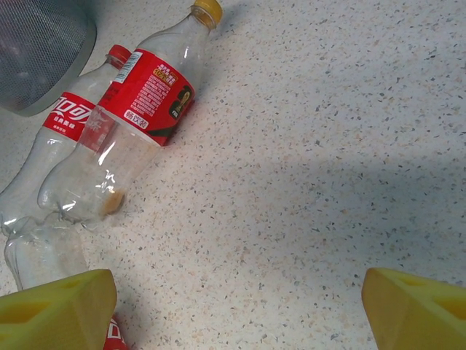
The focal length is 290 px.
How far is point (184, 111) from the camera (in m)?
0.305
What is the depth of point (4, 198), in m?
0.290
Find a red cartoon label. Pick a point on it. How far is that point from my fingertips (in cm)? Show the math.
Where the fingertips would meet: pixel (238, 283), depth ≈ 9.3 cm
Red cartoon label: pixel (149, 95), depth ≈ 24.9 cm
Forward = object depth − fingertip depth = 24.9 − 9.3 = 15.6 cm
Right of the fingertips ≈ -7.5 cm
Down from the fingertips ≈ -10.7 cm
Distance = √(forward² + right² + down²) = √(15.6² + (-7.5)² + (-10.7)²) = 20.3 cm
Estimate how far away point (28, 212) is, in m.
0.292
